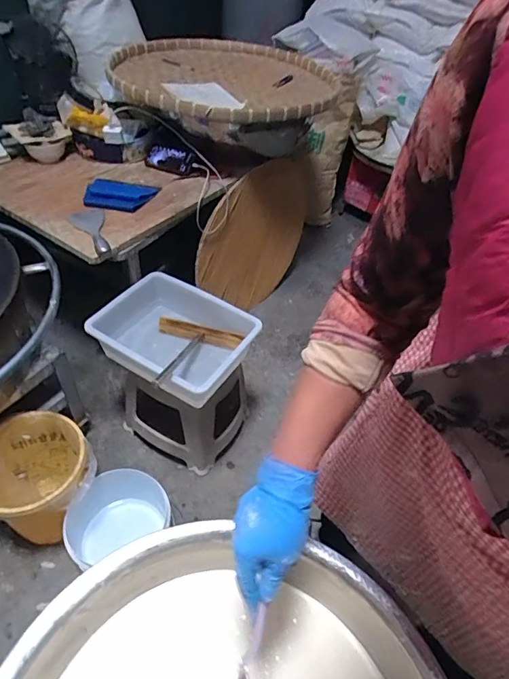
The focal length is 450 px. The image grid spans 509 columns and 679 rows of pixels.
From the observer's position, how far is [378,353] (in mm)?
425

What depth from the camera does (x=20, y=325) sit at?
1032mm

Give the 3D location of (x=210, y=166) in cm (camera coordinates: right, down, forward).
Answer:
(-13.0, -51.3, 131.8)

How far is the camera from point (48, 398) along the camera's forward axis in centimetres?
115.6

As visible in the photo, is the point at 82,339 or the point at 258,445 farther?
the point at 82,339

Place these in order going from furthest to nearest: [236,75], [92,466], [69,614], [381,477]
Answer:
1. [236,75]
2. [92,466]
3. [381,477]
4. [69,614]

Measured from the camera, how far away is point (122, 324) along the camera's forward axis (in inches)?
45.45

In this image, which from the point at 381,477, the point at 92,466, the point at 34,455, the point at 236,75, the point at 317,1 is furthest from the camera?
the point at 317,1

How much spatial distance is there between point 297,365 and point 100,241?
2.866 ft

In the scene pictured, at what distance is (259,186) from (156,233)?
1.461 feet

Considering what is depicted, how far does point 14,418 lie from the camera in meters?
1.05

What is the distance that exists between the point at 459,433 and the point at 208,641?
57.0 centimetres

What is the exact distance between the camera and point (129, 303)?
1.16 meters

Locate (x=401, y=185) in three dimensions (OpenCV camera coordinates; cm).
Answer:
(10.4, -10.9, 31.5)

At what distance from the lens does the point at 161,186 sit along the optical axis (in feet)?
4.22

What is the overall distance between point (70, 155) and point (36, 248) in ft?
1.44

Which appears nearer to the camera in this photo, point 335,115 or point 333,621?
point 333,621

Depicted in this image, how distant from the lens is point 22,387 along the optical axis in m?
1.05

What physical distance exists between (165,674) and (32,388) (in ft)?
2.34

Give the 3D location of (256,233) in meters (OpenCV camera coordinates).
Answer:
(0.009, -0.378, 1.594)

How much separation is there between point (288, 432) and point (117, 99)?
141.2 centimetres

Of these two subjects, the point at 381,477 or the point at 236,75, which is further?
the point at 236,75

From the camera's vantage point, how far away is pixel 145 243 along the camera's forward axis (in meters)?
1.15
